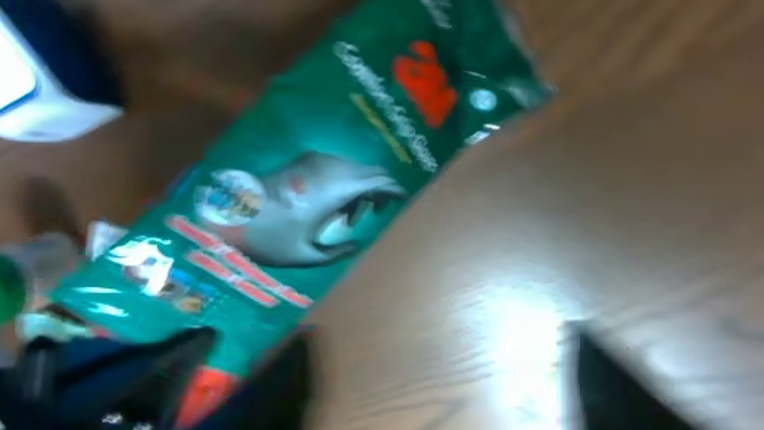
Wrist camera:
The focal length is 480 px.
Am I, at my fingertips, closer than 40 centimetres to the green packet at (306,143)? -> Yes.
